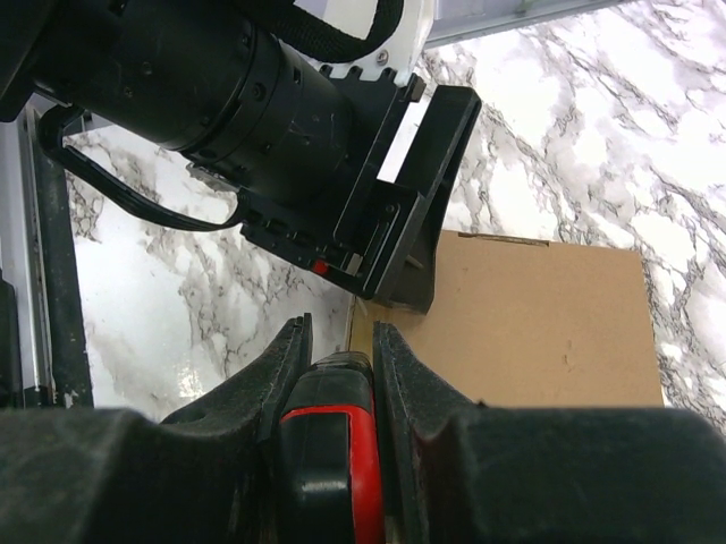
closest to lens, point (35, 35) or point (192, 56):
Point (35, 35)
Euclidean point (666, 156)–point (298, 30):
38.5 centimetres
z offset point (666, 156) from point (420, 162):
20.8 centimetres
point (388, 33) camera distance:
18.2 centimetres
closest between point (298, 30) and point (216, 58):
Point (216, 58)
